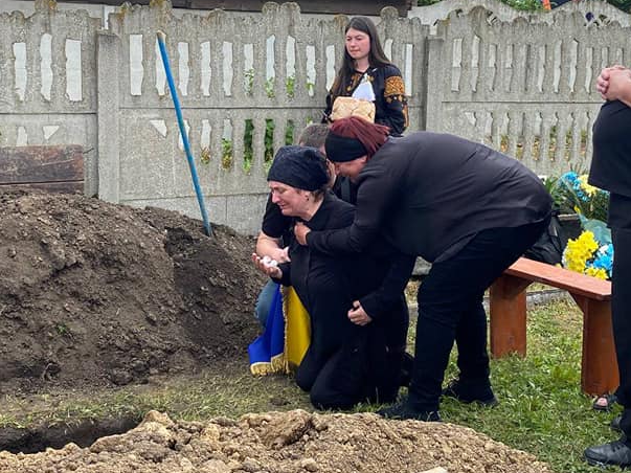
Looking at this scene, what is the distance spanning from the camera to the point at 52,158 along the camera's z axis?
5.81 meters

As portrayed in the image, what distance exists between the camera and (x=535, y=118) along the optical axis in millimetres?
8144

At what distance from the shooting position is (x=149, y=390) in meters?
4.51

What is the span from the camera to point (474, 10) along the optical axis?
7517mm

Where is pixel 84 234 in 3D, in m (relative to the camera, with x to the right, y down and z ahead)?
(-1.25, -0.01, 4.97)

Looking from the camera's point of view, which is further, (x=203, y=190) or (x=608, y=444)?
(x=203, y=190)

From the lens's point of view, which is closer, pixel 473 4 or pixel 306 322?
pixel 306 322

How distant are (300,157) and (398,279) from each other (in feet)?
2.34

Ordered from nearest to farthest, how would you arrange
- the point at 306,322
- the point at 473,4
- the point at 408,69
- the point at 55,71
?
1. the point at 306,322
2. the point at 55,71
3. the point at 408,69
4. the point at 473,4

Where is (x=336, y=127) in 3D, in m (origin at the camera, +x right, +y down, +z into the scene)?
(0.09, -0.48, 4.04)

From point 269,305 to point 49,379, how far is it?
116 cm

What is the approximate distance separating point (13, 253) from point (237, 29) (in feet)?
8.58

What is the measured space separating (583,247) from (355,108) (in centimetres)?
208

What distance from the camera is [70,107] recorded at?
6.13m

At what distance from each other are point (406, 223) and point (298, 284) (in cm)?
66

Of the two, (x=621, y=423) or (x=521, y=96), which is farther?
(x=521, y=96)

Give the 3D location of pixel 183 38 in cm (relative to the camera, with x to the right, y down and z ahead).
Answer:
(-93, -139, 643)

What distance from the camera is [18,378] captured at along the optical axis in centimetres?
444

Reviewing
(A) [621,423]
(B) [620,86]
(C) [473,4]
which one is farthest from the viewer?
(C) [473,4]

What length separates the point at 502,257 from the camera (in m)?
4.01

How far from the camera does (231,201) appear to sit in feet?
22.2

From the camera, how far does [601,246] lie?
6.39 m

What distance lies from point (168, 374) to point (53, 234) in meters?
0.97
